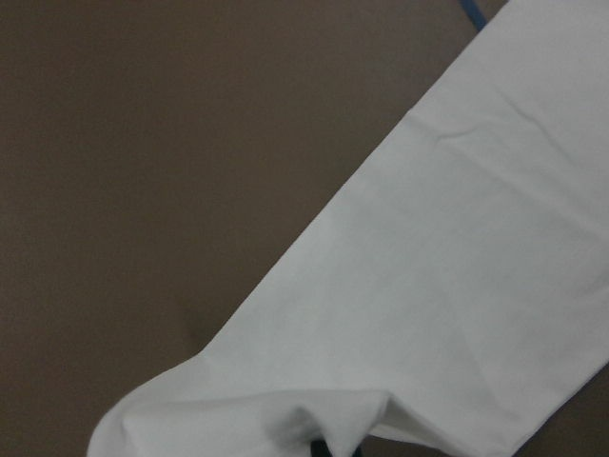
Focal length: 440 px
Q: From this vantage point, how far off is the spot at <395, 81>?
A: ~11.6 inches
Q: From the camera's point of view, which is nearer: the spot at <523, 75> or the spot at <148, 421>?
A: the spot at <148, 421>
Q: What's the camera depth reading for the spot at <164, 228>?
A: ~10.5 inches
